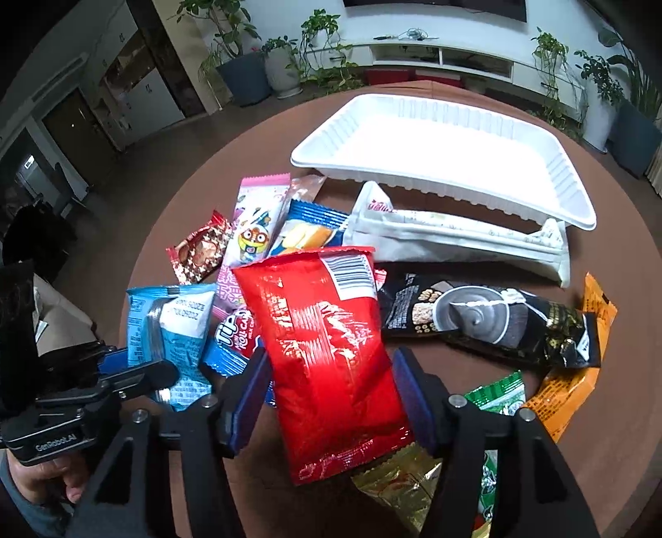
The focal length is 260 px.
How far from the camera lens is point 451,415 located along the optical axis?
6.7cm

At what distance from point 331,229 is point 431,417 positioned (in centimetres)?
14.1

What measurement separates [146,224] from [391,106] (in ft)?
5.682

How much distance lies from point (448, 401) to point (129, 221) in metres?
2.207

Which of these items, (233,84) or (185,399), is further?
(233,84)

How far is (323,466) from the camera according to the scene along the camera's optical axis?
106 millimetres

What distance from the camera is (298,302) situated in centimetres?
11.4

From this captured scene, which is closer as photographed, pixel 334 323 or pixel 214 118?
pixel 334 323

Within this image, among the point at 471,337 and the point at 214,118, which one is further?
the point at 214,118

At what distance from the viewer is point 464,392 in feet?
0.397

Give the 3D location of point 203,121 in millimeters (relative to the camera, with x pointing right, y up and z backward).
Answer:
(-1367, 1764, -2052)

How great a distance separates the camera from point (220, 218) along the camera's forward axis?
0.692 ft

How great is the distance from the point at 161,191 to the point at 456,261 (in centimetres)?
202.6

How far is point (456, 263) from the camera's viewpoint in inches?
6.22

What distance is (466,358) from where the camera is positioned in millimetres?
130

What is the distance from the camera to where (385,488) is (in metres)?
0.099

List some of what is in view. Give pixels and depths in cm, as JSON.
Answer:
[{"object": "white ribbed tray", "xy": [439, 136], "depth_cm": 24.2}, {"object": "glossy red plastic bag", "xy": [331, 351], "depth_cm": 10.7}]

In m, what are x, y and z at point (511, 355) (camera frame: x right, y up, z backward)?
(0.098, -0.038, -0.109)
